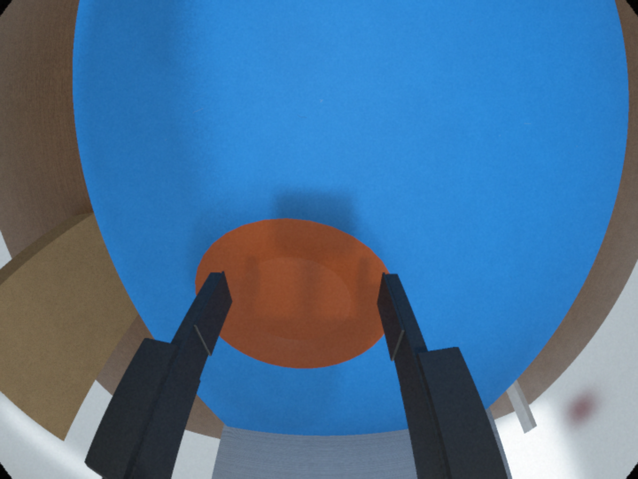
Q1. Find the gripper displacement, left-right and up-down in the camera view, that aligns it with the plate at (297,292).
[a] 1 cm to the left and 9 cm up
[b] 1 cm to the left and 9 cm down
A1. [b] 1 cm to the left and 9 cm down

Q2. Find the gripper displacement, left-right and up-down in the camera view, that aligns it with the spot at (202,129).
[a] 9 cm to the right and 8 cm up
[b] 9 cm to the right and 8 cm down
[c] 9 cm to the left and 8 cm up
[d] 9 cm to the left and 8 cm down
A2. [c] 9 cm to the left and 8 cm up

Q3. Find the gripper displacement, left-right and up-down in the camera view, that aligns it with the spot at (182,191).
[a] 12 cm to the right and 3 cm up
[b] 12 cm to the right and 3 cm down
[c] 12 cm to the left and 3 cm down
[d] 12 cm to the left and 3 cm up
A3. [d] 12 cm to the left and 3 cm up

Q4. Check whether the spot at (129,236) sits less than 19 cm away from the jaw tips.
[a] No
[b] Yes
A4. [a] No

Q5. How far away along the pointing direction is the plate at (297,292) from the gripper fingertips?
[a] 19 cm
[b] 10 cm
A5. [b] 10 cm

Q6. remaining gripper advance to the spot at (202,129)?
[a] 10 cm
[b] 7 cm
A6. [a] 10 cm

